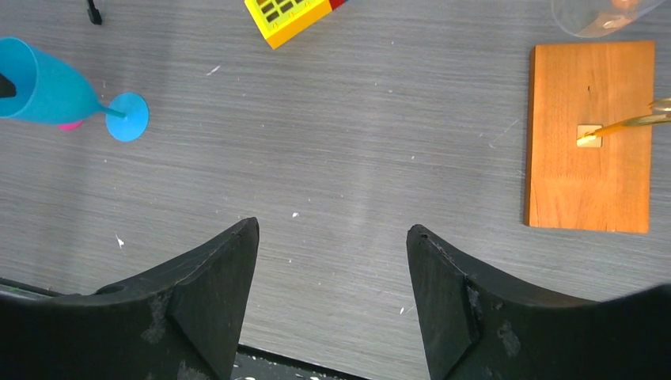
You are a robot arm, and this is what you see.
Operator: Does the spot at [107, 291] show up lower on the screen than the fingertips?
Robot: yes
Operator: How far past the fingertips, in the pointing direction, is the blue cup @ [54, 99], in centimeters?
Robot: ~22.9 cm
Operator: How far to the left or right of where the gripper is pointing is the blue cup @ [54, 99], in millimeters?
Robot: 306 mm left
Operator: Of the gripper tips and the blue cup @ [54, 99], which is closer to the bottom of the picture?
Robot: the gripper tips
